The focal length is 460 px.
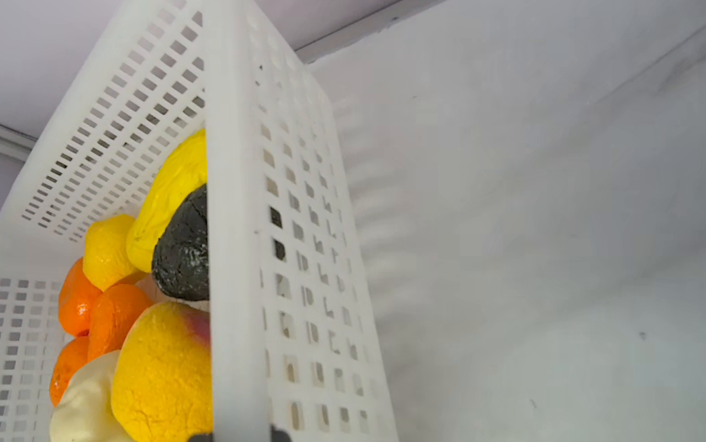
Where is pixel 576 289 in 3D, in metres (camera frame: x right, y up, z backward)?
(0.075, -0.022, -0.188)

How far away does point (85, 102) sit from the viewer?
0.731 ft

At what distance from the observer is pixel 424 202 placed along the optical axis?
231 mm

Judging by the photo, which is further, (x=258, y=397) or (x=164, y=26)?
(x=164, y=26)

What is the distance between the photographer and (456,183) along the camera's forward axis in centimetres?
22.4

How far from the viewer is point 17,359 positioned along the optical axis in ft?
1.01

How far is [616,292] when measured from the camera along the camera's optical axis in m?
0.18

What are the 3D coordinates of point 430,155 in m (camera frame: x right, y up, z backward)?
(0.034, 0.030, -0.235)

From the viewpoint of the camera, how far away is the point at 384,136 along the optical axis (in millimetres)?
254

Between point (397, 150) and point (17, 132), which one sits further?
point (17, 132)

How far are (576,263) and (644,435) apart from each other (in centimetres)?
5.2

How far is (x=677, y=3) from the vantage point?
0.641ft

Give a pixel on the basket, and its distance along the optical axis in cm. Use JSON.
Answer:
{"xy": [218, 82], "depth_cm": 11.9}

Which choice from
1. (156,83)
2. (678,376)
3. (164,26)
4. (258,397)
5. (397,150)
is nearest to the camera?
(258,397)

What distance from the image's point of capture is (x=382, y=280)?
233mm

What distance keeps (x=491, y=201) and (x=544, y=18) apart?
79 mm

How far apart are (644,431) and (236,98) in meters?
0.15
